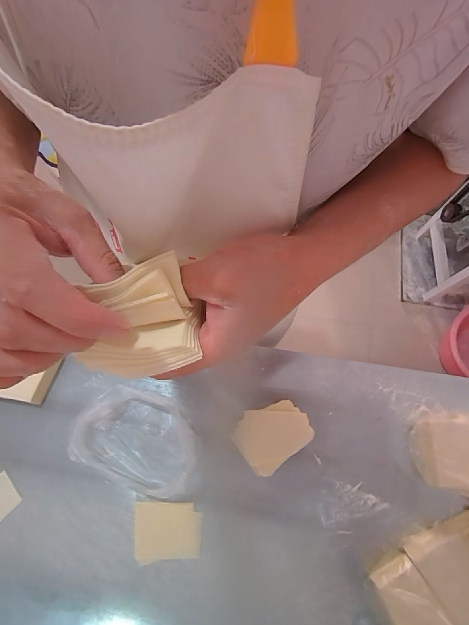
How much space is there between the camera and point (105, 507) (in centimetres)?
50.7

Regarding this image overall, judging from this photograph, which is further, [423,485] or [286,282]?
[423,485]

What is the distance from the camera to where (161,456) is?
0.519m

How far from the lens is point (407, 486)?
0.502 m

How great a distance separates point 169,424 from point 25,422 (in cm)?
29.3

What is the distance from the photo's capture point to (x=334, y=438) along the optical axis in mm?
524

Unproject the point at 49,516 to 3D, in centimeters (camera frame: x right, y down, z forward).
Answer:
(-32.9, 36.2, 50.0)

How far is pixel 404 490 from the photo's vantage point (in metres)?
0.499

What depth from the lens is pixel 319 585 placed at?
0.453 metres

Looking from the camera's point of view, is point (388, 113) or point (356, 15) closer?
point (356, 15)

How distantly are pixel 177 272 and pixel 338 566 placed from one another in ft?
1.857

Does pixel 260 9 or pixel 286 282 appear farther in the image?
pixel 286 282

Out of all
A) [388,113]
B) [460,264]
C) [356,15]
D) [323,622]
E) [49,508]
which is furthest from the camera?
[460,264]

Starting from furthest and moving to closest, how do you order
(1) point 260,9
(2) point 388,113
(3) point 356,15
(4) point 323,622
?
(4) point 323,622 > (2) point 388,113 > (3) point 356,15 > (1) point 260,9

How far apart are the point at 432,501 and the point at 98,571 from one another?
59.1 centimetres

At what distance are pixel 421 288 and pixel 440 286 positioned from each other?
144 millimetres

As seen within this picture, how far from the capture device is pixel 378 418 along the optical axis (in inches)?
21.38

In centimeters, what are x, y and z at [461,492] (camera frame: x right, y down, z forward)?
(37.9, 30.0, 46.9)

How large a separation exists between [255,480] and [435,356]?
129.3 centimetres

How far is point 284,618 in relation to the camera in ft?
1.439

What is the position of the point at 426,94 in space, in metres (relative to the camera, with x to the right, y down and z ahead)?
(0.127, -0.144, 0.185)

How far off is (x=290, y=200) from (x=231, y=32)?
9.3 cm

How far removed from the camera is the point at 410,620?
0.399 meters
